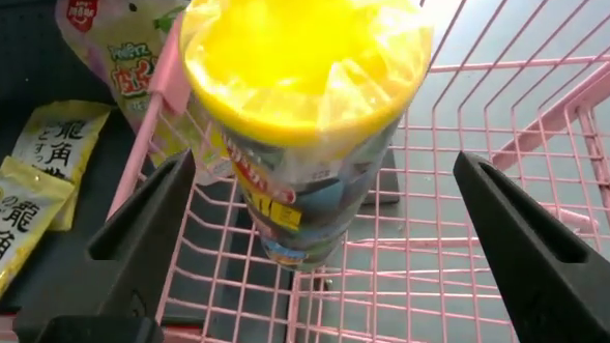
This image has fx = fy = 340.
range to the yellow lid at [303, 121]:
0.08 m
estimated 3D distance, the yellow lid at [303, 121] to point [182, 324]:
0.35 m
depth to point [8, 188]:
0.44 m
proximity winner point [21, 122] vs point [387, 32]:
point [387, 32]
